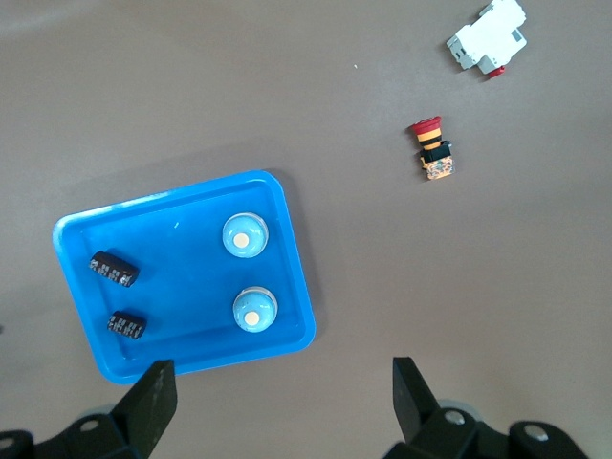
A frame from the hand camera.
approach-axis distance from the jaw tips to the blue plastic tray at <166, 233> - 37.5 centimeters
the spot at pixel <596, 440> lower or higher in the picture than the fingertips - lower
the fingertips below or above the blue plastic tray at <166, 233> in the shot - below
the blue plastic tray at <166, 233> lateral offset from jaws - left by 19.0 centimeters
